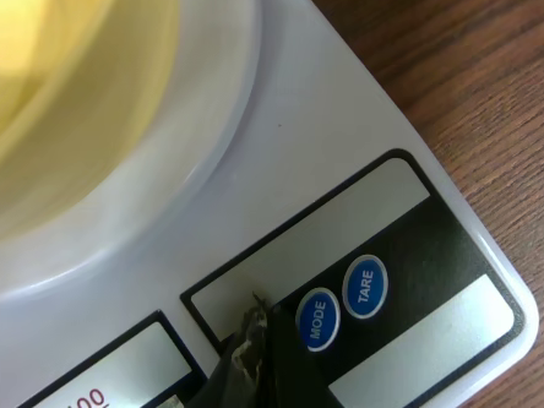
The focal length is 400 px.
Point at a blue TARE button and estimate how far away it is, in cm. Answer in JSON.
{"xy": [365, 288], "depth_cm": 9.9}
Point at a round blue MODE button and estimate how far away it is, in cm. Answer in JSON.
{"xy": [316, 319], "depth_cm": 9.9}
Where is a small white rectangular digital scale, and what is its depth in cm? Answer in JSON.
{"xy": [325, 139], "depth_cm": 10.4}
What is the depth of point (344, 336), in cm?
9.8
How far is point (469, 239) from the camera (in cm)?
10.0
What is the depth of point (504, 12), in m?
0.131
